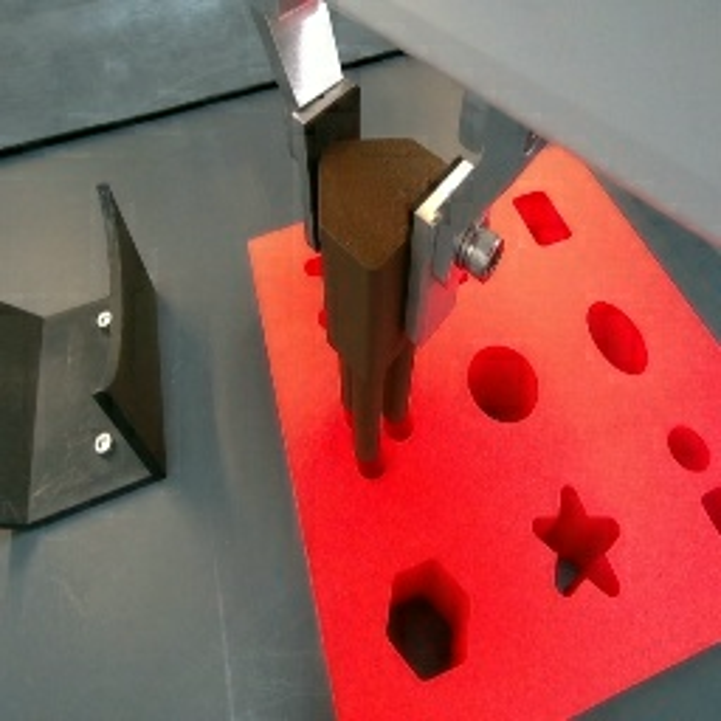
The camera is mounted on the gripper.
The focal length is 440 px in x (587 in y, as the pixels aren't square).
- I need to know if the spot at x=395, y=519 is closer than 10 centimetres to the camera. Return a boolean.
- False
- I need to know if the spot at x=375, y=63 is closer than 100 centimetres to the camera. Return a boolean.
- True
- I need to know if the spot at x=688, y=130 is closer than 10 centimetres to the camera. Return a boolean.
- True
